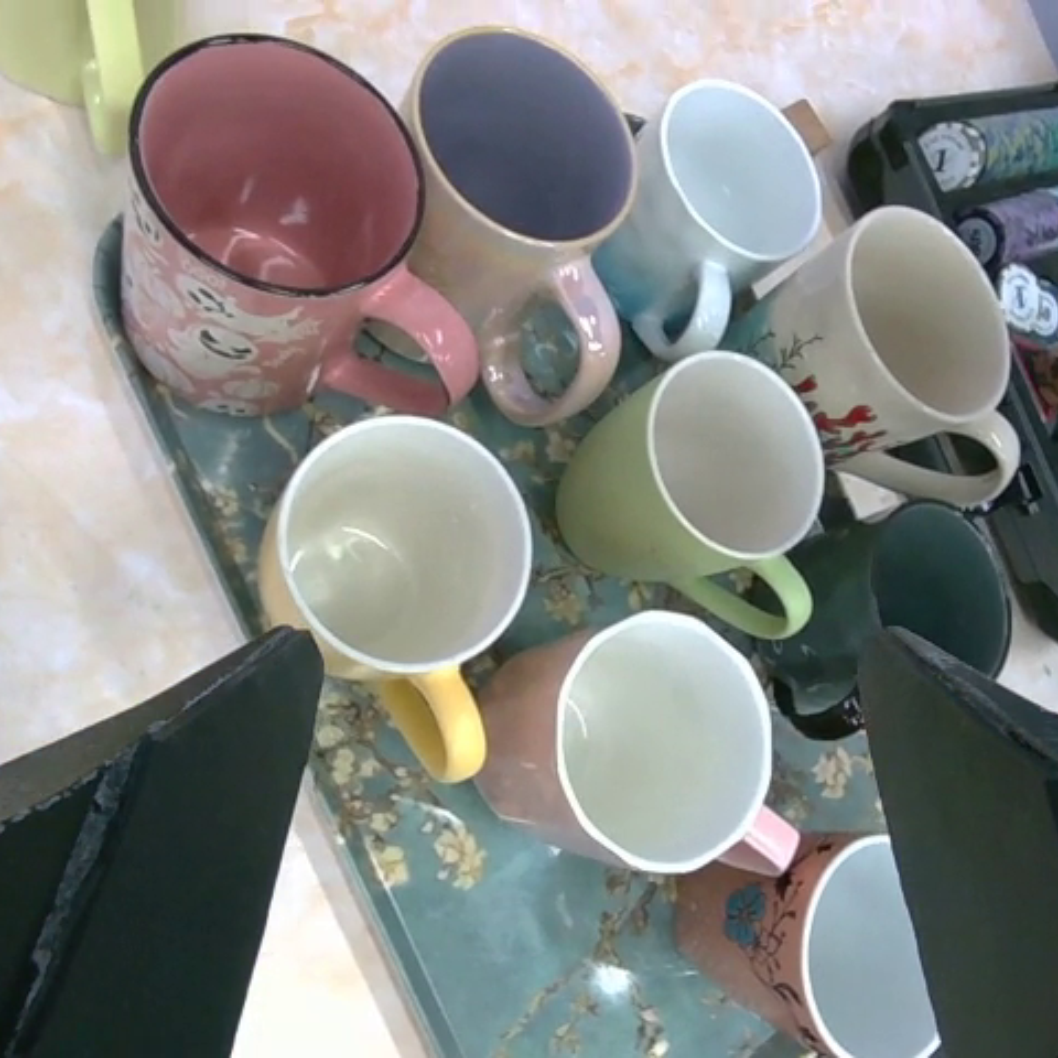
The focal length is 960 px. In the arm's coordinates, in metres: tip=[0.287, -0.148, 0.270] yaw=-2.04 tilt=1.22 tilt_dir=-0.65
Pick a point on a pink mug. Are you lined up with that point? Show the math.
Pink mug: pixel (627, 717)
Spot straight below the gripper: (296, 755)
Error right in the image ≈ 0.108 m
Error up in the image ≈ 0.014 m
Image right, in the arm's axes = (cos(yaw), sin(yaw)) = (cos(-2.04), sin(-2.04)) = (-0.452, -0.892)
Image up, in the arm's axes = (-sin(yaw), cos(yaw)) = (0.892, -0.452)
Move = error right × image right + error up × image up = 0.108 × (-0.452, -0.892) + 0.014 × (0.892, -0.452) = (-0.036, -0.103) m
Goal = tip + move = (0.287, -0.148) + (-0.036, -0.103) = (0.251, -0.251) m
Length of the move = √((-0.036)² + (-0.103)²) = 0.109 m
Lined up (within 0.02 m)? 0.109 ≥ 0.02, so no
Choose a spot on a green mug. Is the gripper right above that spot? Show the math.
Green mug: pixel (730, 463)
Spot straight below the gripper: (296, 755)
Error right in the image ≈ 0.150 m
Error up in the image ≈ 0.118 m
Image right, in the arm's axes = (cos(yaw), sin(yaw)) = (cos(-2.04), sin(-2.04)) = (-0.452, -0.892)
Image up, in the arm's axes = (-sin(yaw), cos(yaw)) = (0.892, -0.452)
Move = error right × image right + error up × image up = 0.150 × (-0.452, -0.892) + 0.118 × (0.892, -0.452) = (0.037, -0.187) m
Goal = tip + move = (0.287, -0.148) + (0.037, -0.187) = (0.324, -0.335) m
Length of the move = √(0.037² + (-0.187)²) = 0.191 m
Lined up (within 0.02 m)? 0.191 ≥ 0.02, so no
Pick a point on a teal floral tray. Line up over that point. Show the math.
Teal floral tray: pixel (527, 935)
Spot straight below the gripper: (296, 755)
Error right in the image ≈ 0.098 m
Error up in the image ≈ -0.068 m
Image right, in the arm's axes = (cos(yaw), sin(yaw)) = (cos(-2.04), sin(-2.04)) = (-0.452, -0.892)
Image up, in the arm's axes = (-sin(yaw), cos(yaw)) = (0.892, -0.452)
Move = error right × image right + error up × image up = 0.098 × (-0.452, -0.892) + (-0.068) × (0.892, -0.452) = (-0.105, -0.057) m
Goal = tip + move = (0.287, -0.148) + (-0.105, -0.057) = (0.182, -0.205) m
Length of the move = √((-0.105)² + (-0.057)²) = 0.119 m
Lined up before the move (within 0.02 m)? 0.119 ≥ 0.02, so no
